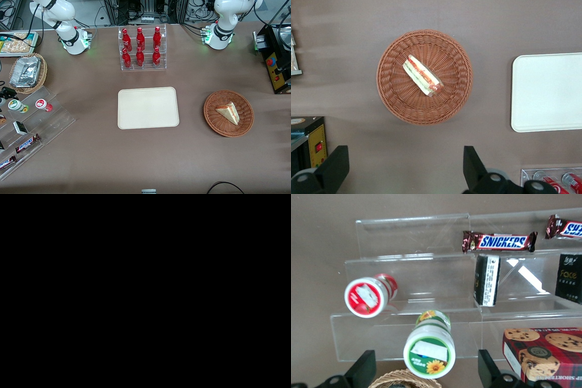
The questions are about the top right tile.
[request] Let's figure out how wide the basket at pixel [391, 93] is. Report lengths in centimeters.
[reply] 27.7 cm
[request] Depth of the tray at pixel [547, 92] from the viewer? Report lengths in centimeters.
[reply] 63.4 cm
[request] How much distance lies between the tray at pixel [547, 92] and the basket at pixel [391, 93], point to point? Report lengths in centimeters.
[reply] 50.4 cm
